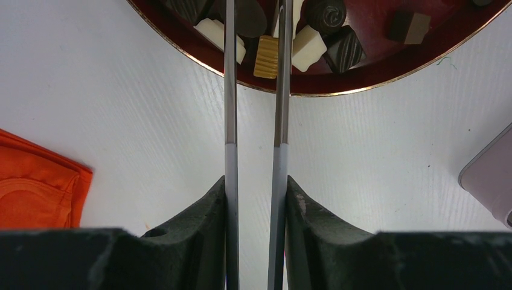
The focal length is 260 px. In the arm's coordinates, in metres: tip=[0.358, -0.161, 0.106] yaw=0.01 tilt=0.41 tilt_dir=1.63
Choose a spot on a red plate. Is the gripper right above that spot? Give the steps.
Red plate: pixel (393, 60)
Going straight down, the gripper lands at: (259, 118)
Offset right in the picture ≈ 0.103 m
Offset up in the picture ≈ 0.053 m
Picture right, in the arm's axes = (cos(yaw), sin(yaw)) = (cos(0.01), sin(0.01)) = (1.000, 0.010)
Picture up, in the arm's axes = (-sin(yaw), cos(yaw)) = (-0.010, 1.000)
Move = offset right × picture right + offset up × picture up = 0.103 × (1.000, 0.010) + 0.053 × (-0.010, 1.000) = (0.102, 0.054) m
Goal = tip + move = (0.358, -0.161) + (0.102, 0.054) = (0.460, -0.107) m
Length of the move = √(0.102² + 0.054²) = 0.115 m
Lined up (within 0.02 m)? 0.115 ≥ 0.02, so no
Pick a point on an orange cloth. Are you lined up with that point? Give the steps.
Orange cloth: pixel (45, 181)
Going straight down, the gripper lands at: (259, 118)
Offset right in the picture ≈ -0.197 m
Offset up in the picture ≈ -0.051 m
Picture right, in the arm's axes = (cos(yaw), sin(yaw)) = (cos(0.01), sin(0.01)) = (1.000, 0.010)
Picture up, in the arm's axes = (-sin(yaw), cos(yaw)) = (-0.010, 1.000)
Move = offset right × picture right + offset up × picture up = -0.197 × (1.000, 0.010) + (-0.051) × (-0.010, 1.000) = (-0.196, -0.053) m
Goal = tip + move = (0.358, -0.161) + (-0.196, -0.053) = (0.162, -0.214) m
Length of the move = √((-0.196)² + (-0.053)²) = 0.203 m
Lined up (within 0.02 m)? 0.203 ≥ 0.02, so no
